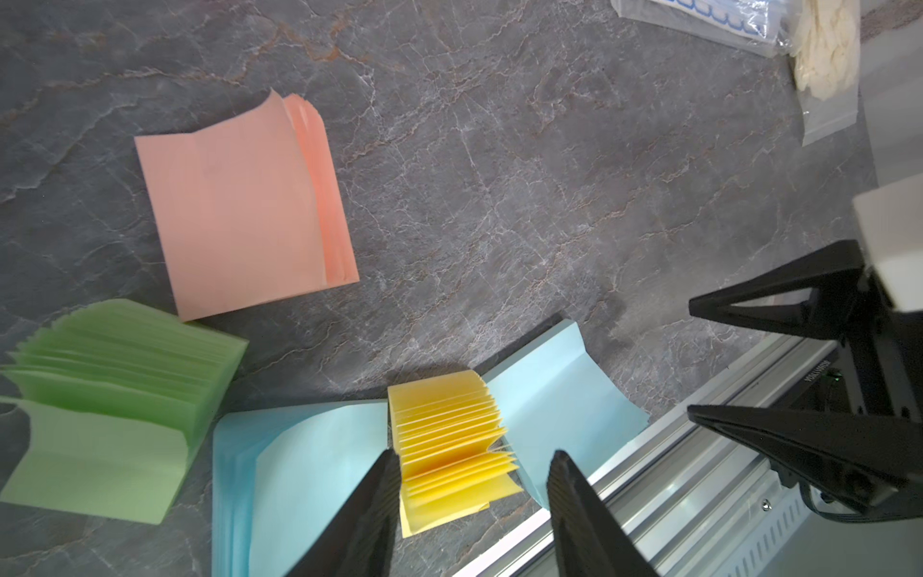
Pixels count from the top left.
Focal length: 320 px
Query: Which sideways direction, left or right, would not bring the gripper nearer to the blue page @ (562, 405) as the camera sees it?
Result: left
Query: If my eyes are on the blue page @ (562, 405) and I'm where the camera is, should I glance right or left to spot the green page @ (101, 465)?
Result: left
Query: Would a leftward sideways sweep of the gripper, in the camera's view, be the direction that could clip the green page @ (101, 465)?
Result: yes
